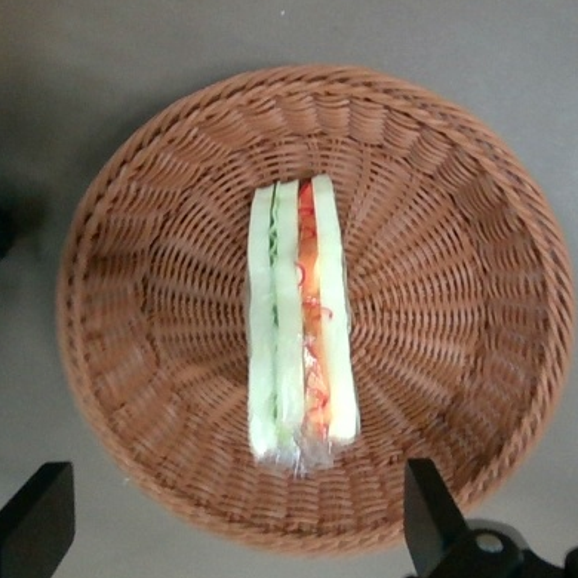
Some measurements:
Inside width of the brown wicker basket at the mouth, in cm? 27.0 centimeters
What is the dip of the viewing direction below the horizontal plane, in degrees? 73°
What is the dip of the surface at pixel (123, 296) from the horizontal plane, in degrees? 59°
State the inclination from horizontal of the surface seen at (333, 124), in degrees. 62°
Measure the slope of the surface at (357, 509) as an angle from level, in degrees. 55°
